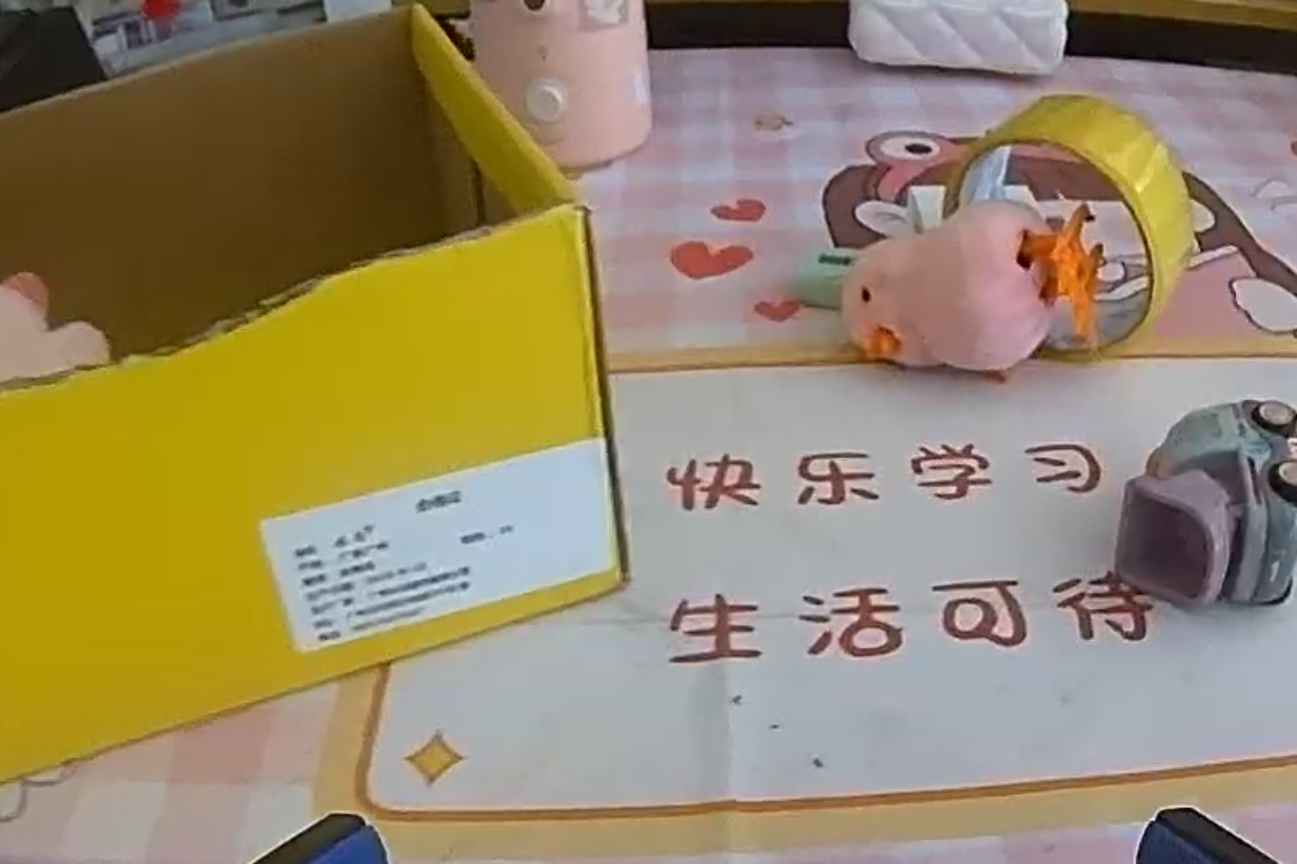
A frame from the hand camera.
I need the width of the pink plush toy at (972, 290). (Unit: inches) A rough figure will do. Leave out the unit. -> 2
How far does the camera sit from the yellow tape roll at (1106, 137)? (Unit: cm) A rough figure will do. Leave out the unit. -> 38
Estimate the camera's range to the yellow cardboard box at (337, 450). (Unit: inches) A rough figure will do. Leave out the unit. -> 10
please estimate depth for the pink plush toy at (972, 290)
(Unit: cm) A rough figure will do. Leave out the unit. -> 37
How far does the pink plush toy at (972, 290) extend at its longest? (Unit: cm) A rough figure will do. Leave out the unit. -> 8
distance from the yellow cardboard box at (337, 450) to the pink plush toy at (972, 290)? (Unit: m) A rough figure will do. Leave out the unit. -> 0.21
